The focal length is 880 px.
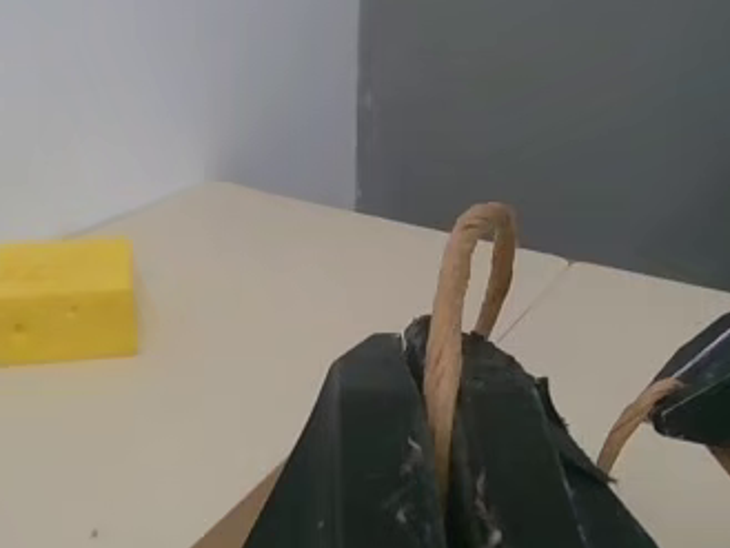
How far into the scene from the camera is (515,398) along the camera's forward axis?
0.246 feet

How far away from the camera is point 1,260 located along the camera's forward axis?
24.77 inches

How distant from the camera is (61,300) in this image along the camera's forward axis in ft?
1.91

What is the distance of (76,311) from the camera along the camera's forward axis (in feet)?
1.91

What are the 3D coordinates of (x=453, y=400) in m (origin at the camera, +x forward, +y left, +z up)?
(0.075, -0.008, -0.011)

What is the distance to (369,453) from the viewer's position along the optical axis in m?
0.07

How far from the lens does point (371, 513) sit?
63 mm

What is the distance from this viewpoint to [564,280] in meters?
0.72

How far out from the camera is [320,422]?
2.89 inches

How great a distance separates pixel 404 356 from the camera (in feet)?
0.27
